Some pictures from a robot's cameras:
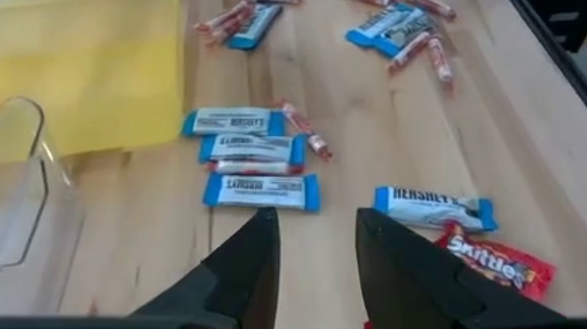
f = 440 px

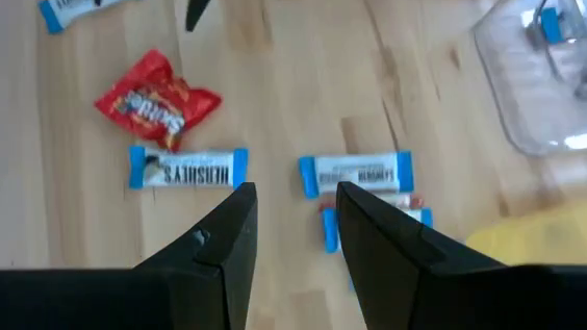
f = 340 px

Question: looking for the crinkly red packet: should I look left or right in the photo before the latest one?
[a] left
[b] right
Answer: [b] right

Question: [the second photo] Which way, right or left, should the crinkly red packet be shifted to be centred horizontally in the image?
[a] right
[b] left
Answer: [a] right

